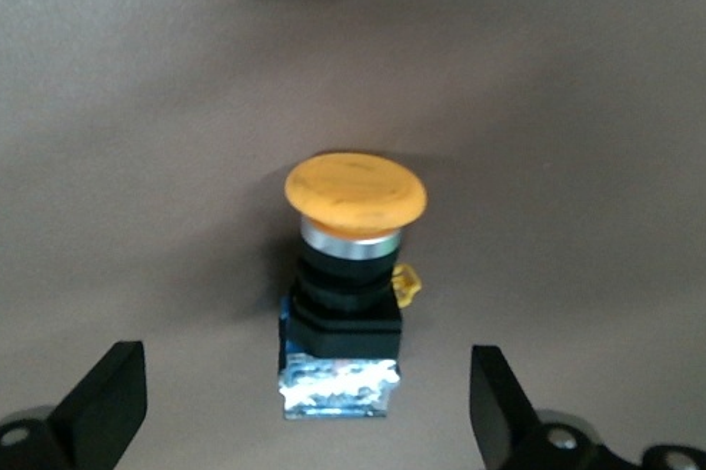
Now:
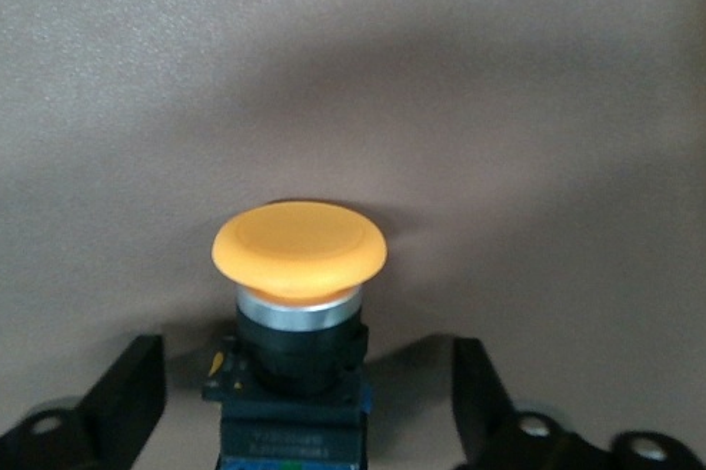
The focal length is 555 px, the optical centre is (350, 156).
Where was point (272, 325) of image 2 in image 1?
moved
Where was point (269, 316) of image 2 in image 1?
moved
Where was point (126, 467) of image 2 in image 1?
on the gripper
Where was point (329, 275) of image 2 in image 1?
moved
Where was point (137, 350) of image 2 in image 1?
on the gripper
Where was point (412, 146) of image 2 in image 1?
out of view
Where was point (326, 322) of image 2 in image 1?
moved
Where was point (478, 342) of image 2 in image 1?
on the gripper
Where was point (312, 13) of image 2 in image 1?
out of view
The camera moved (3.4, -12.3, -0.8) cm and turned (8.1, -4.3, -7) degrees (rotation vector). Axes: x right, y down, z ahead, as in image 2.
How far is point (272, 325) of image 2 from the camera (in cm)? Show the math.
Same point in image 1: it moved, so can't triangulate
Depth by eye ≈ 12.2 cm
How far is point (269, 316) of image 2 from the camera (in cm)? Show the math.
Same point in image 1: it moved, so can't triangulate
Depth by eye ≈ 12.1 cm
